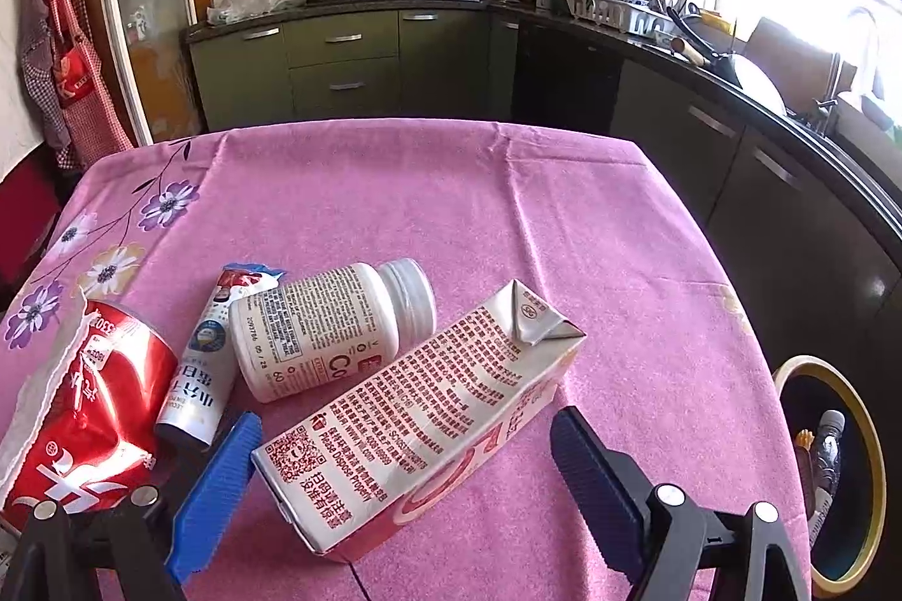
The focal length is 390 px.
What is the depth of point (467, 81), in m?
1.549
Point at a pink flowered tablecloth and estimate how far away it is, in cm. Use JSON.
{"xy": [468, 197], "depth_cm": 28.4}
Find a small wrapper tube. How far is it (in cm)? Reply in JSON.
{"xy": [207, 362], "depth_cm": 15.8}
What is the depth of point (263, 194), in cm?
29.7
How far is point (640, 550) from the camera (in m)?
0.056
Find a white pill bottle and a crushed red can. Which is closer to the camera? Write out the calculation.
White pill bottle: pixel (328, 330), depth ≈ 15.2 cm
Crushed red can: pixel (86, 419), depth ≈ 10.7 cm
Depths: 10.7 < 15.2
Closer: crushed red can
